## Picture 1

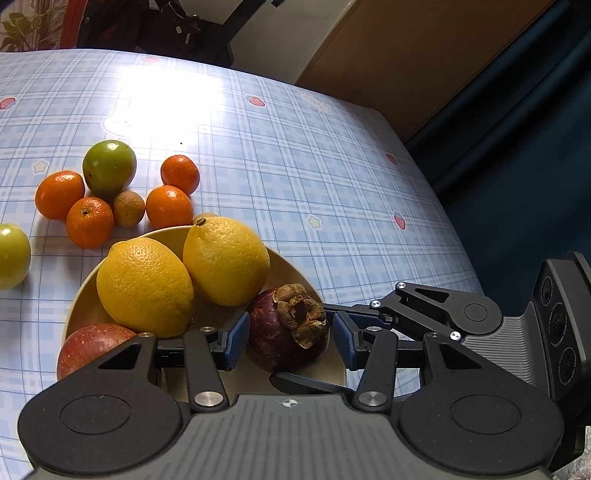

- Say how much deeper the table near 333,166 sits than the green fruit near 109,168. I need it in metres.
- ~0.175 m
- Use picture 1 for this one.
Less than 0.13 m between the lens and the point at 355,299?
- no
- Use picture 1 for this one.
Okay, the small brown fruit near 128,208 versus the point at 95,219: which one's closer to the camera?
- the point at 95,219
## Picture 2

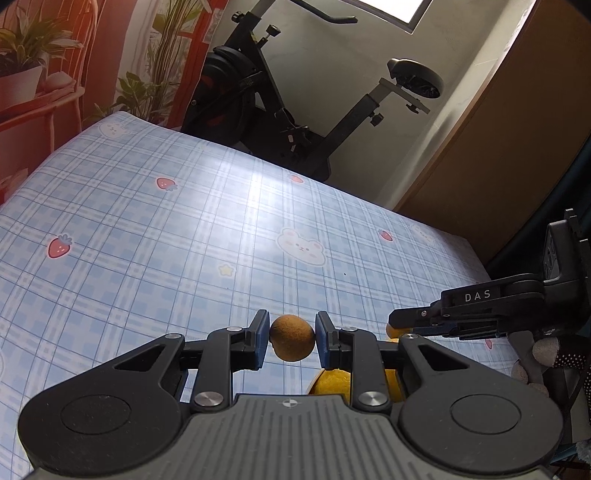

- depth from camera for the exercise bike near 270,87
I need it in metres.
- ~1.015 m
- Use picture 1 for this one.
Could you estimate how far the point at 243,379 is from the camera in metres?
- ~0.143 m
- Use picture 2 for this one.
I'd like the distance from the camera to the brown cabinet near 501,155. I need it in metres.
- ~0.573 m
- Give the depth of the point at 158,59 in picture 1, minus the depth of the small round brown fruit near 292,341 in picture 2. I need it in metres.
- 0.158 m
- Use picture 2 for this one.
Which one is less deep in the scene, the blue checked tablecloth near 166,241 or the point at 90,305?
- the point at 90,305
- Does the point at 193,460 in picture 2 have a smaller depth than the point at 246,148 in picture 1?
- yes
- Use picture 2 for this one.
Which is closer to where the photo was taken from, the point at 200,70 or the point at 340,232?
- the point at 340,232
